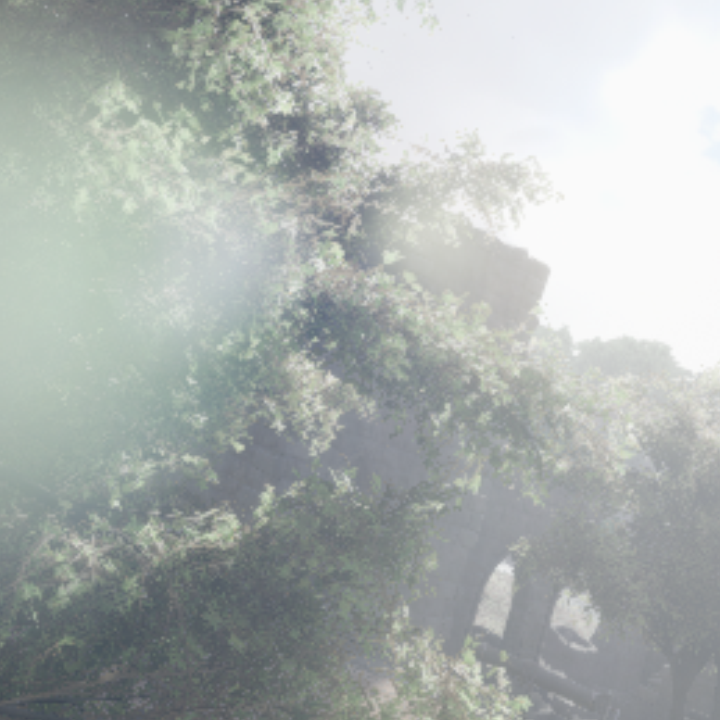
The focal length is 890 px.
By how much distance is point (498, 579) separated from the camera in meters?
44.9

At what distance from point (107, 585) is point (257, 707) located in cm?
90

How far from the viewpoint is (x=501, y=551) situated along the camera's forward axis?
2422 cm

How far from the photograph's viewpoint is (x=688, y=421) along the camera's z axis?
15.8 meters

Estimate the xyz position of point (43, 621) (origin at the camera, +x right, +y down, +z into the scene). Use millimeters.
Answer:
(-1374, 1093, 4008)

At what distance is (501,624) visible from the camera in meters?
36.9

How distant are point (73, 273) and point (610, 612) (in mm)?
14297

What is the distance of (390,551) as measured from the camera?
435 cm

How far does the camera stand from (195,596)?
3.89 meters

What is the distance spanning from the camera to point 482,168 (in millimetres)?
10232

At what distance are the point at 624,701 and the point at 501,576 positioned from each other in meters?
15.9

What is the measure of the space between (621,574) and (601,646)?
18401 mm

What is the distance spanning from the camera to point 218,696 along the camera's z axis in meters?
3.20

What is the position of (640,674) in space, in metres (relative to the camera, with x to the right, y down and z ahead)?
(9.87, 10.76, 33.51)

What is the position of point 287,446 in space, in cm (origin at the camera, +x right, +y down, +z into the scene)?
(-149, 161, 1840)

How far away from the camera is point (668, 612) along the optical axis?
15350 millimetres
